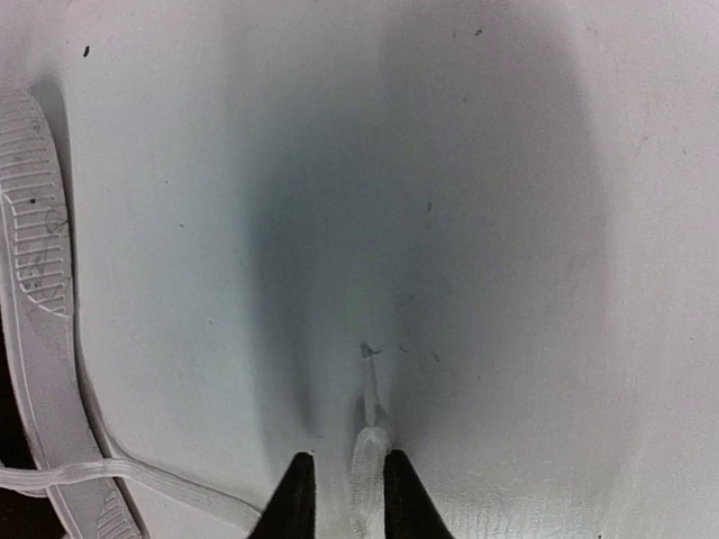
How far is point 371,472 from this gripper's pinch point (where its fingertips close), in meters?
0.007

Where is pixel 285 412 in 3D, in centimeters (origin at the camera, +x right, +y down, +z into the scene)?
(-1.8, 4.0, 10.3)

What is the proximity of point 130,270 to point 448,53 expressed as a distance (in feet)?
0.375

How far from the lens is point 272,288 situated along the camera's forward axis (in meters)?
0.098

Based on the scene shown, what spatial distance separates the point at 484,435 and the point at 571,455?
2.4cm

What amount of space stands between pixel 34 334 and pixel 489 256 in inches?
5.97

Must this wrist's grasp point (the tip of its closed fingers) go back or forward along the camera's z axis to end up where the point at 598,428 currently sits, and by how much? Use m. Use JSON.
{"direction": "back", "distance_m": 0.017}

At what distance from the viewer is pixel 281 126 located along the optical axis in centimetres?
9.1

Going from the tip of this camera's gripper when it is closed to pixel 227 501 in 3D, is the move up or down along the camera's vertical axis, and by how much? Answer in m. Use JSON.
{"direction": "down", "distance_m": 0.033}

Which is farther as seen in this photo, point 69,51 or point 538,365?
point 69,51

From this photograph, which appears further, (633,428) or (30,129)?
(30,129)

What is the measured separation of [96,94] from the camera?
0.112 meters

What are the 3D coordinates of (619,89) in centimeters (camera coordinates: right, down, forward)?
(5.9, -4.0, 6.4)

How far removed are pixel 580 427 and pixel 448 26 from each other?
10.0cm

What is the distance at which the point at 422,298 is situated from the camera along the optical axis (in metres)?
0.086

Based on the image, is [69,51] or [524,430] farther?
[69,51]

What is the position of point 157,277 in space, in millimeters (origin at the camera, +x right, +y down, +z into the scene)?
(-61, 2, 111)

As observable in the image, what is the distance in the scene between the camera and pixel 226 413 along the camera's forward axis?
0.111 metres

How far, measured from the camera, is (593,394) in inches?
3.00

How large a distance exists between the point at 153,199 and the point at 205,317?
4.0cm

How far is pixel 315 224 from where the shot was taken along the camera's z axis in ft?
0.301

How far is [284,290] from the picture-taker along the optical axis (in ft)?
0.318

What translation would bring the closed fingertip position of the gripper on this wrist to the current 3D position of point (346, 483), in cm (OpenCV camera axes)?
(-0.4, 1.1, 0.7)

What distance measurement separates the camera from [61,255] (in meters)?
0.118

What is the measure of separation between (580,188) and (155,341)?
0.129 meters
